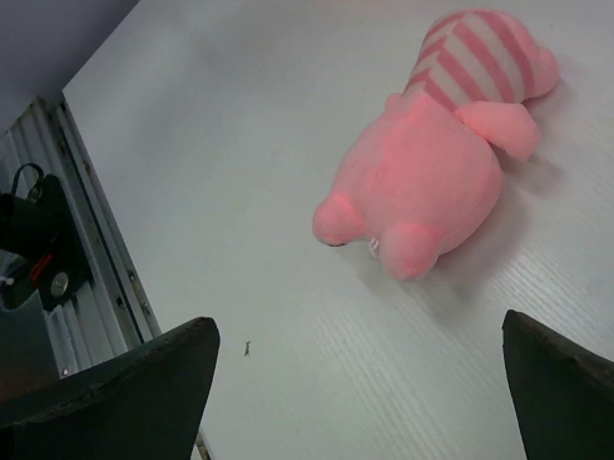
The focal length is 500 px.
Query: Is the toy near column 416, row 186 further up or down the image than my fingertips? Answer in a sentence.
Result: In the image, the toy near column 416, row 186 appears further up.
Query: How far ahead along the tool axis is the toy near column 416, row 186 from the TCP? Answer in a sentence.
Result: In the pointing direction, the distance still to close between the jaws and the toy near column 416, row 186 is 14.7 cm.
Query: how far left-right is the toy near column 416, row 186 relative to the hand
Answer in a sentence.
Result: The side offset from the fingertips to the toy near column 416, row 186 works out to 3.0 cm right.
